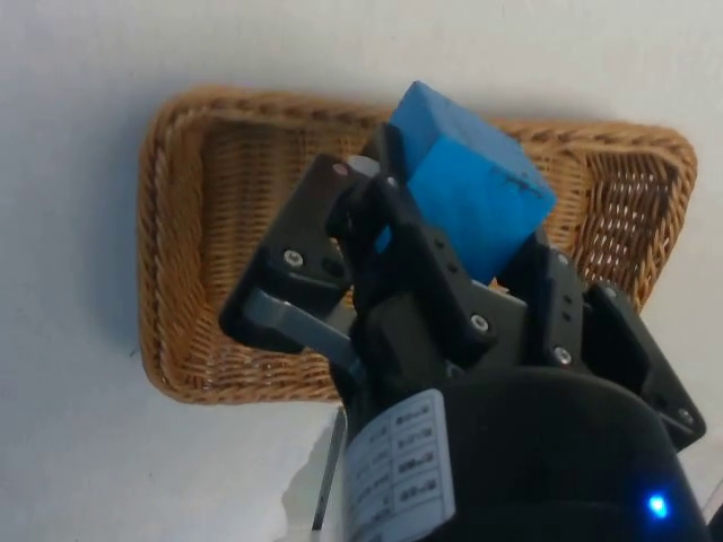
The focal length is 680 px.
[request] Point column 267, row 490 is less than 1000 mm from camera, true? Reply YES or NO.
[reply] YES
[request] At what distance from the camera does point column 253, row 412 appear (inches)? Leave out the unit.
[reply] 20.0
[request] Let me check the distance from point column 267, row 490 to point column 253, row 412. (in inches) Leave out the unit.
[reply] 3.6
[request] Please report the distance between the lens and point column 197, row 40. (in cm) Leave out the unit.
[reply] 34.6
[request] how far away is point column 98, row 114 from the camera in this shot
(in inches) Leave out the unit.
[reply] 14.1
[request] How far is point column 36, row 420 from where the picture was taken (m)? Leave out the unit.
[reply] 0.475
